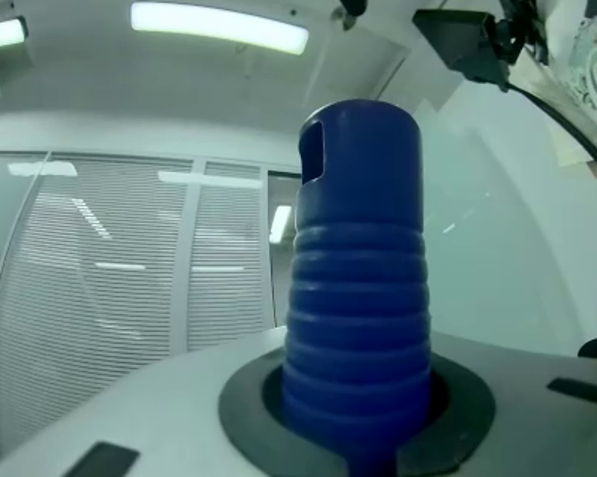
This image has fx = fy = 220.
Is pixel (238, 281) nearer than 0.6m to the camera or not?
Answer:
no
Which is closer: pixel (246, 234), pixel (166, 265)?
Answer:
pixel (166, 265)
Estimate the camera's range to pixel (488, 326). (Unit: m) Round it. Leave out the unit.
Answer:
1.0
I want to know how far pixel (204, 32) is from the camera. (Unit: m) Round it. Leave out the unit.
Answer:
1.2
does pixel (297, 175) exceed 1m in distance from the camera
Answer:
yes
